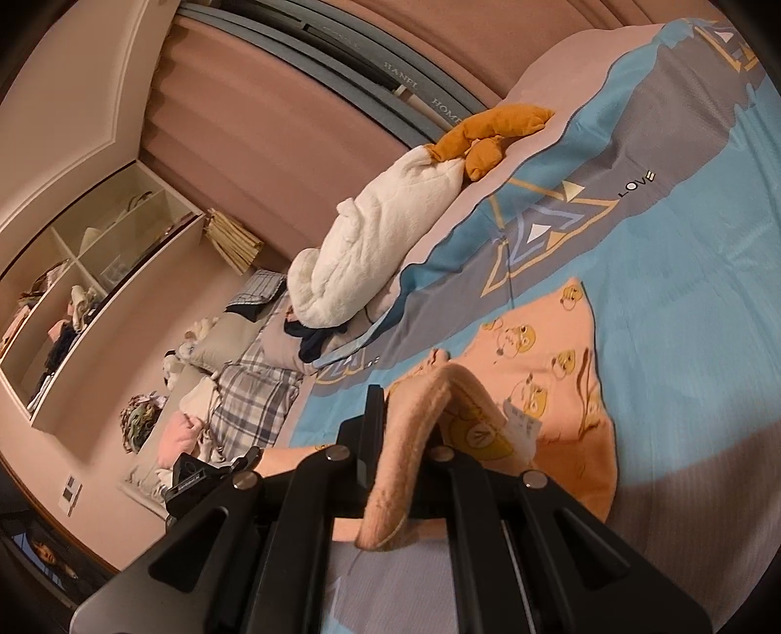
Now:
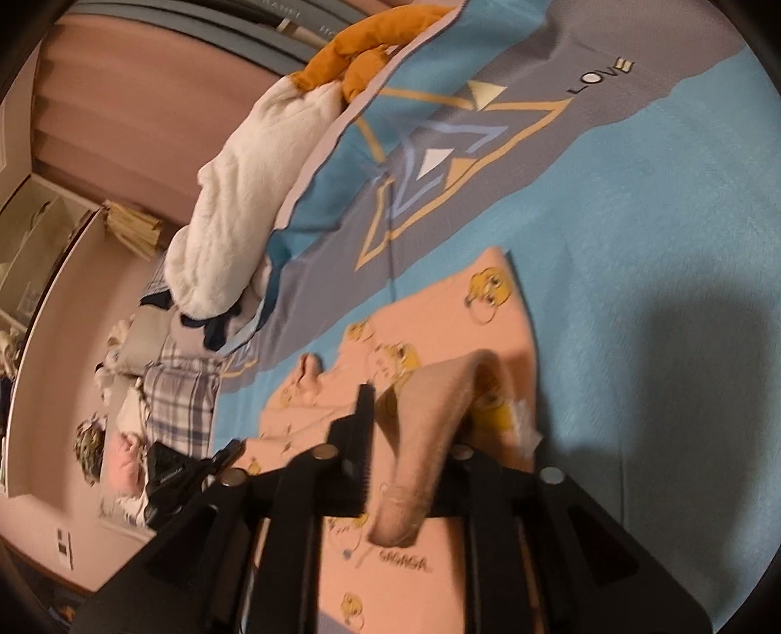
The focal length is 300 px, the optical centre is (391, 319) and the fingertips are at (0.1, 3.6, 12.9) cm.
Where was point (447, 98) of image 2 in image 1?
[549, 191]
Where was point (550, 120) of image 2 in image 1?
[607, 212]
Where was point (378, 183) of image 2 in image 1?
[497, 242]
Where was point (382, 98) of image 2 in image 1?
[509, 185]
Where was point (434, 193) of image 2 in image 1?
[539, 252]
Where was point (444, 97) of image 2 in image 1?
[547, 190]
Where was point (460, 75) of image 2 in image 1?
[558, 176]
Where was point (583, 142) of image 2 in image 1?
[621, 225]
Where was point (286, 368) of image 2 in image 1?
[409, 363]
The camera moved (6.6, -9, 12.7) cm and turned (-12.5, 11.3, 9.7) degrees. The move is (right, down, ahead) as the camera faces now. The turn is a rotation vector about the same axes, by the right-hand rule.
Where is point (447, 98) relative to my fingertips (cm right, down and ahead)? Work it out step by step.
Same point in image 1: (549, 191)
Lens distortion: too large to triangulate
Depth ≈ 21.7 cm
Right of the camera ≈ 5.2 cm
Down from the camera ≈ -20.3 cm
Offset = (right, down, depth) - fingertips = (5.2, -20.3, 21.7) - (0.1, 3.6, 12.9) = (5.1, -23.9, 8.8) cm
If I closed now, would that point be between the fingertips? no
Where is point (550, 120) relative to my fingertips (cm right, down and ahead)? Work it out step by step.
Same point in image 1: (607, 212)
Lens distortion: too large to triangulate
Depth ≈ 14.0 cm
Right of the camera ≈ 10.1 cm
Down from the camera ≈ -12.7 cm
Offset = (right, down, depth) - fingertips = (10.1, -12.7, 14.0) - (0.1, 3.6, 12.9) = (10.0, -16.3, 1.1) cm
If I closed now, would that point be between the fingertips? no
